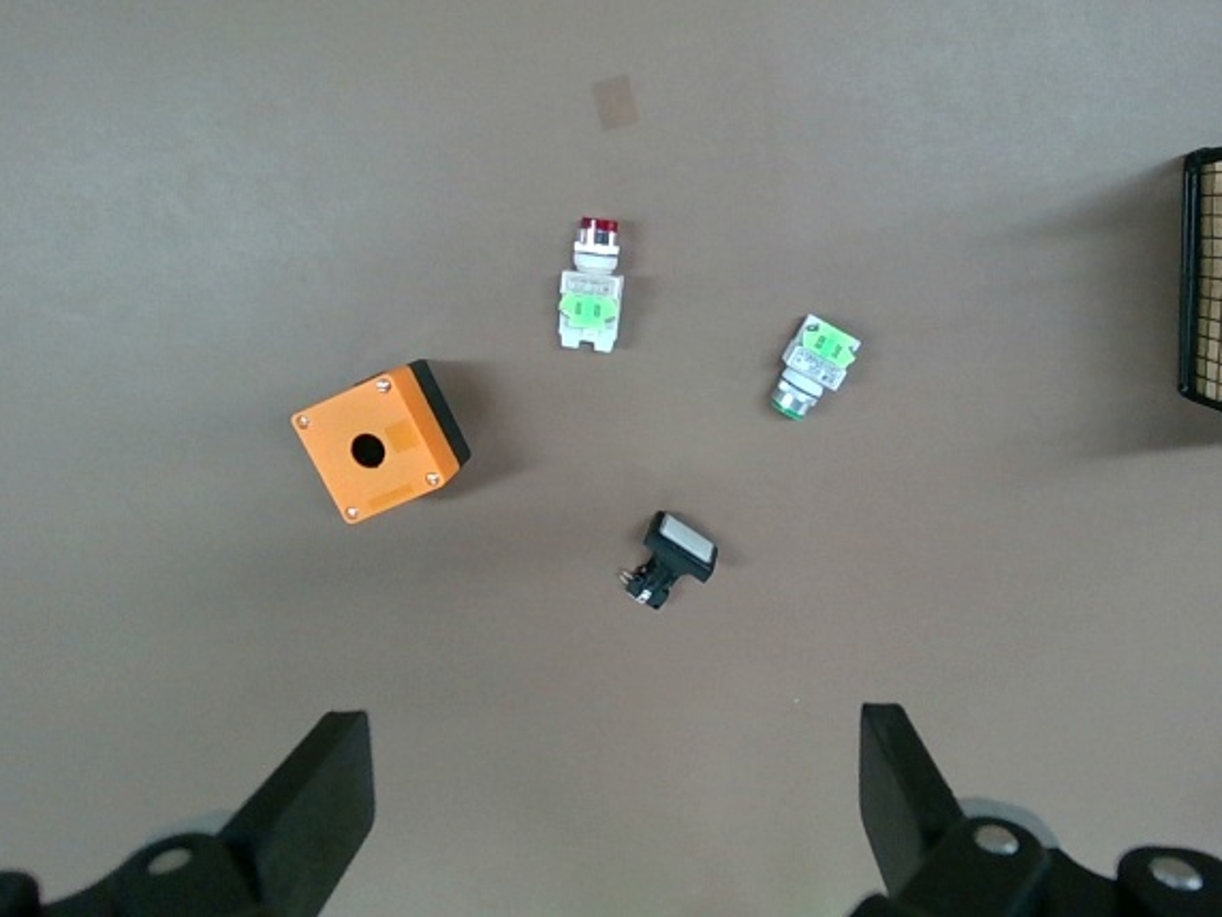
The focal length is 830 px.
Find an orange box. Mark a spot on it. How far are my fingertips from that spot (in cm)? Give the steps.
Where the fingertips would meet: pixel (621, 726), depth: about 16.4 cm
Orange box: pixel (383, 445), depth: about 51.2 cm
Ahead = object depth - fingertip depth = 51.2 - 16.4 = 34.8 cm
Right of the fingertips: about -16.9 cm
Down from the fingertips: about -4.2 cm
Distance = sqrt(ahead^2 + right^2 + down^2) = sqrt(34.8^2 + (-16.9)^2 + (-4.2)^2) = 38.9 cm
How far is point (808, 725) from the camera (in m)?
0.610
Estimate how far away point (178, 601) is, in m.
0.603
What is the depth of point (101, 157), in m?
0.532
